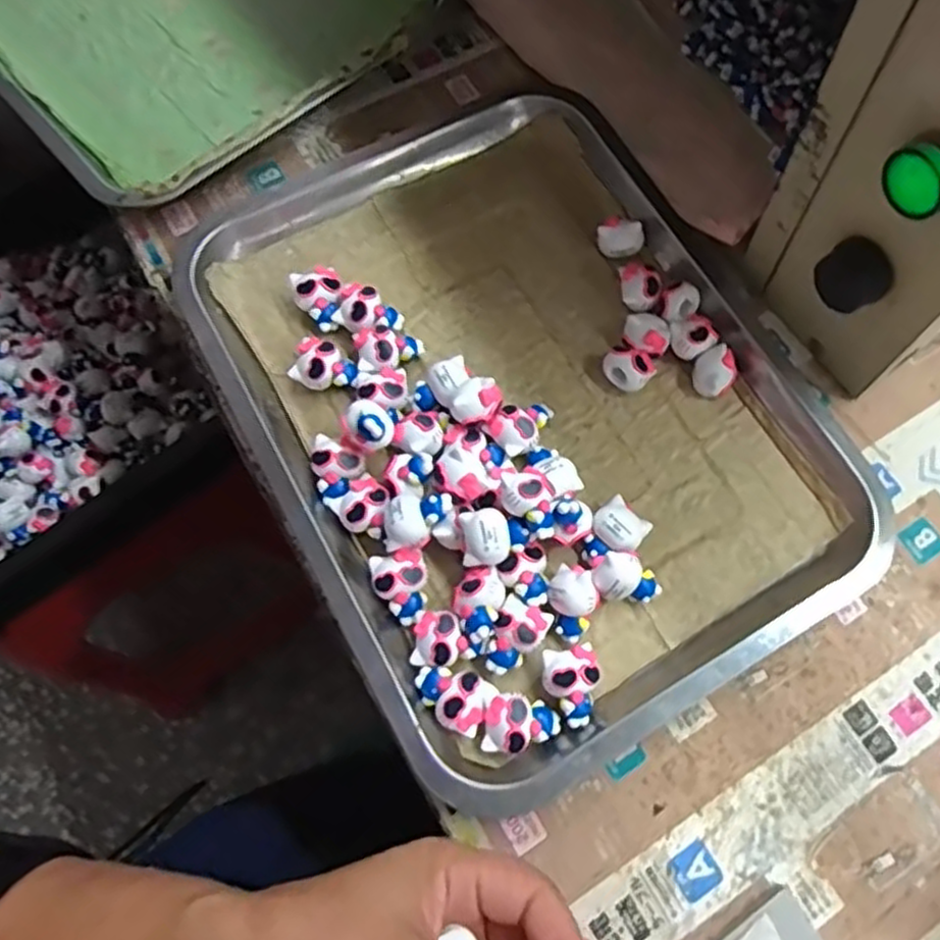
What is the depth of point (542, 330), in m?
0.368
